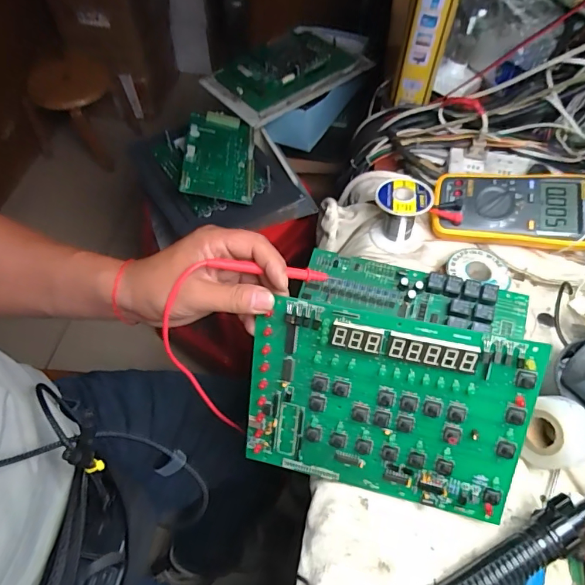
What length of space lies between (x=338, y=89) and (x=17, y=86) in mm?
1079

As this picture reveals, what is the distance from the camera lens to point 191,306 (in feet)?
1.132

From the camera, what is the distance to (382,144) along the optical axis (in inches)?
25.94

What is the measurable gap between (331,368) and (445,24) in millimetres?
533

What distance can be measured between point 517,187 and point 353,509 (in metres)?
0.401

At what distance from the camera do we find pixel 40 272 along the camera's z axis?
37.4cm

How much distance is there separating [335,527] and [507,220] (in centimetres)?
37.8

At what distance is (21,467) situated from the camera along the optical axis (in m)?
0.342

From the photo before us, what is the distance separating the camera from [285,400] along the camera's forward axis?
0.383 m

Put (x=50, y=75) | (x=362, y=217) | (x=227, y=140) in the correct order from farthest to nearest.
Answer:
(x=50, y=75) → (x=227, y=140) → (x=362, y=217)

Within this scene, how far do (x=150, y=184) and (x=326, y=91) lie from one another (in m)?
0.388

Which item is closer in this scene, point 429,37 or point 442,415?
point 442,415

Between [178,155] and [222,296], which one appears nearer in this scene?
[222,296]

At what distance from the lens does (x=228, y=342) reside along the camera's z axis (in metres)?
1.069

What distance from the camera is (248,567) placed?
2.962 ft

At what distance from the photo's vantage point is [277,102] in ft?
2.830

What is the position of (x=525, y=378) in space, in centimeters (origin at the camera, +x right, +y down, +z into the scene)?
(16.7, 6.2, 32.0)

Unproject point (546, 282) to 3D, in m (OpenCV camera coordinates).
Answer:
(0.288, -0.012, 0.508)

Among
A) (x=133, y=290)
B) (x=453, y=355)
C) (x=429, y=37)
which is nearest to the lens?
(x=453, y=355)

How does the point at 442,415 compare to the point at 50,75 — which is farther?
the point at 50,75

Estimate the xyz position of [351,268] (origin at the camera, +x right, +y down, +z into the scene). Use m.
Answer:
(0.064, -0.026, 0.489)

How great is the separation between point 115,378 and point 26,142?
128.7 centimetres

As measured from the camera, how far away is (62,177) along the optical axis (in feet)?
5.121
